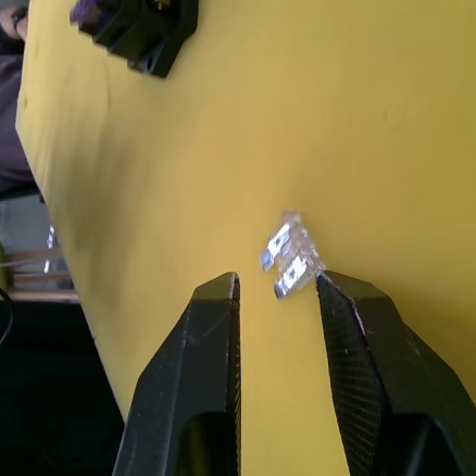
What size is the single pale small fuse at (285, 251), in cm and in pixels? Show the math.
Actual size ≈ 1.8 cm
Edges: (276, 232), (303, 286)
Size in pixels = √((303 - 276)² + (286 - 232)²) = 60 px
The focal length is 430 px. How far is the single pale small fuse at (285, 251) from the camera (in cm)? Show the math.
Distance = focal length × actual size / size in pixels = 430 × 1.8 / 60 = 12.9 cm
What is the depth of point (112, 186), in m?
0.246
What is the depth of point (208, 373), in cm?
6.4
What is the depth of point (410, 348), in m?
0.067
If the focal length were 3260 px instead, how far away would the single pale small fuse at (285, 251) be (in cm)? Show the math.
Distance = focal length × actual size / size in pixels = 3260 × 1.8 / 60 = 97.8 cm
